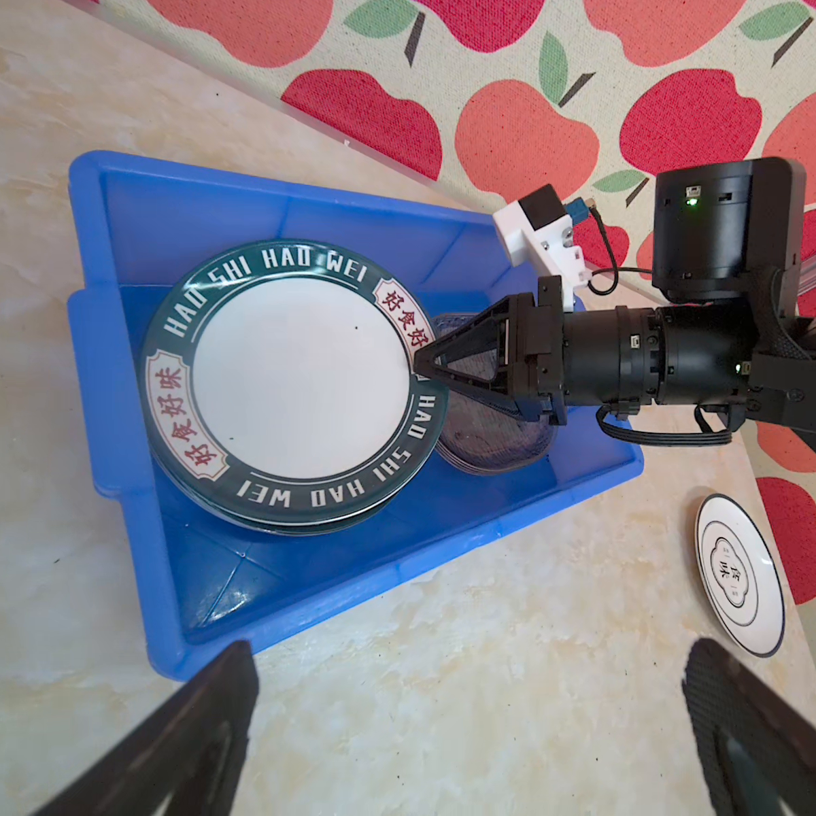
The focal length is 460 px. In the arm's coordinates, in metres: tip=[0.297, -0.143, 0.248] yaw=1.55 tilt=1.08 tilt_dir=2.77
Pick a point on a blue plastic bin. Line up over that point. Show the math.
Blue plastic bin: at (232, 582)
Where the gripper would land: (249, 673)
Gap right in the image: about -0.020 m
Gap up in the image: about 0.046 m
Image right, in the arm's axes = (cos(yaw), sin(yaw)) = (cos(1.55), sin(1.55)) = (0.021, 1.000)
Image up, in the arm's axes = (-sin(yaw), cos(yaw)) = (-1.000, 0.021)
Move = gap right * image right + gap up * image up = -0.020 * (0.021, 1.000) + 0.046 * (-1.000, 0.021) = (-0.046, -0.019) m
Target = tip + move = (0.297, -0.143) + (-0.046, -0.019) = (0.251, -0.162) m
Distance to move = sqrt((-0.046)^2 + (-0.019)^2) = 0.050 m
Lined up to begin with (within 0.02 m)? 0.050 >= 0.02, so no
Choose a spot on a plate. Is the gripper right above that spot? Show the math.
Plate: at (290, 412)
Where the gripper would land: (249, 673)
Gap right in the image: about -0.014 m (as if seen from straight overhead; perspective puts the point's pixel right of the landing spot)
Gap up in the image: about 0.136 m
Image right, in the arm's axes = (cos(yaw), sin(yaw)) = (cos(1.55), sin(1.55)) = (0.021, 1.000)
Image up, in the arm's axes = (-sin(yaw), cos(yaw)) = (-1.000, 0.021)
Move = gap right * image right + gap up * image up = -0.014 * (0.021, 1.000) + 0.136 * (-1.000, 0.021) = (-0.136, -0.011) m
Target = tip + move = (0.297, -0.143) + (-0.136, -0.011) = (0.161, -0.154) m
Distance to move = sqrt((-0.136)^2 + (-0.011)^2) = 0.136 m
Lined up (within 0.02 m)? 0.136 >= 0.02, so no
